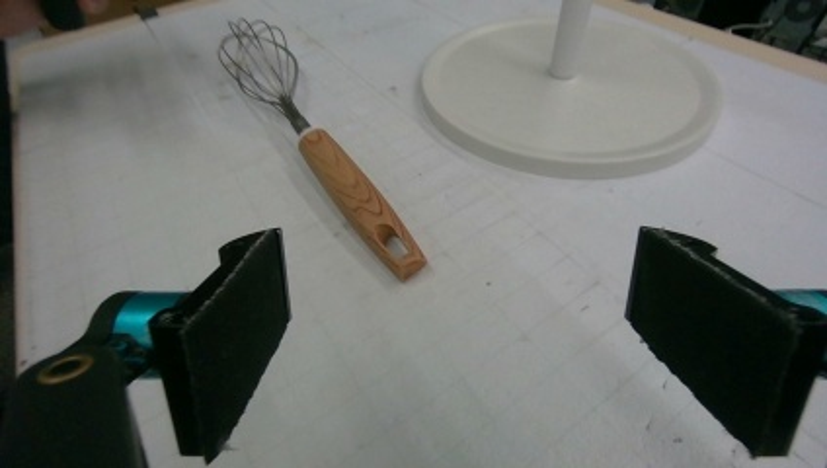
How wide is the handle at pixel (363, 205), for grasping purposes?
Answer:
Roughly 2 cm
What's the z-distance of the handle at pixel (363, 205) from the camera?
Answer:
Roughly 22 cm
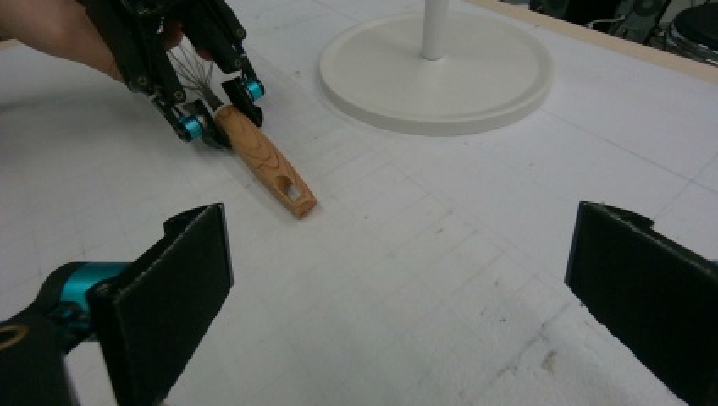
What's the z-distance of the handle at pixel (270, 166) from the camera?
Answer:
Roughly 24 cm
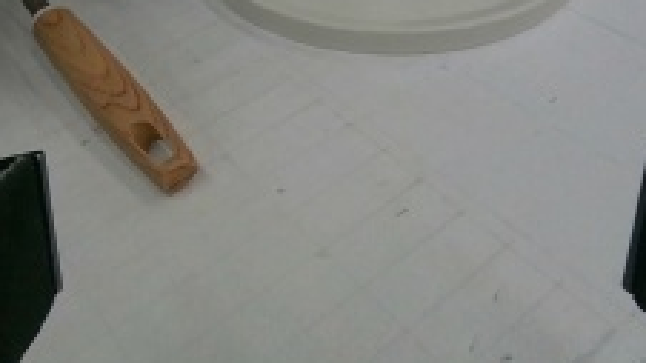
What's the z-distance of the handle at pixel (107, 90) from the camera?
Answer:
Roughly 25 cm
